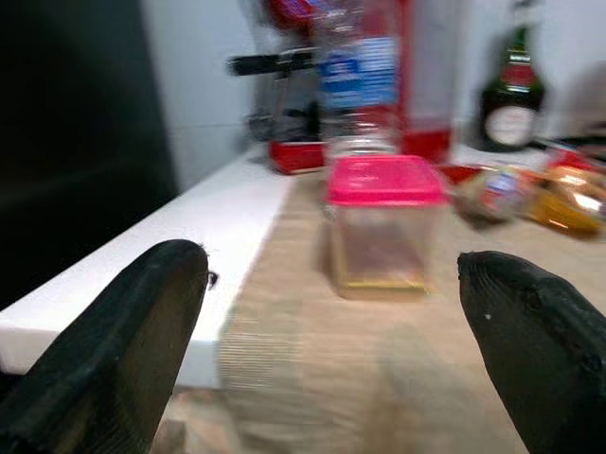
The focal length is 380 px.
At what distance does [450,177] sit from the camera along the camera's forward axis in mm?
359

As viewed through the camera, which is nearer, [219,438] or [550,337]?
[550,337]

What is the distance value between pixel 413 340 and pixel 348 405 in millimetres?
45

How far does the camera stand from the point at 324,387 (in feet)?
0.613

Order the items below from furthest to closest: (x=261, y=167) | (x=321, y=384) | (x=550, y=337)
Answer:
(x=261, y=167) > (x=321, y=384) > (x=550, y=337)

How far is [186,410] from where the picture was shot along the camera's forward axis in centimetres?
23.5

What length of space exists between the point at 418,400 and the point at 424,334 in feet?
0.104

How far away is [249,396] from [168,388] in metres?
0.133

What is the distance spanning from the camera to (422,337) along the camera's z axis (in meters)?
0.192

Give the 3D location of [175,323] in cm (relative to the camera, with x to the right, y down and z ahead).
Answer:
(-2.7, 2.1, 8.0)

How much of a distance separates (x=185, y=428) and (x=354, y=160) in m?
0.206

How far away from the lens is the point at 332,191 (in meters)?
0.206

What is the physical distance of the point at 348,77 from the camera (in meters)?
0.279

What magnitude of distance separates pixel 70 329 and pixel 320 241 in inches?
9.77

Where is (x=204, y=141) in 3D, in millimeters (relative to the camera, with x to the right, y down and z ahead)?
(-202, -166, 779)

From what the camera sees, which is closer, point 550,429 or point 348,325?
point 550,429

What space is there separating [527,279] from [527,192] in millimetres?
265

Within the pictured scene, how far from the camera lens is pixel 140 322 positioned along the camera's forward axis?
0.063 m

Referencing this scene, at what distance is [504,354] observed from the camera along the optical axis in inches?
3.16

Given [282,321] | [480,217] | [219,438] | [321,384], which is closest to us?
[321,384]

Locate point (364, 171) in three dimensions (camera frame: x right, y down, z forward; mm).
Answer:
(37, -31, 235)

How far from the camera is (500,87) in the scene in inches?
21.36
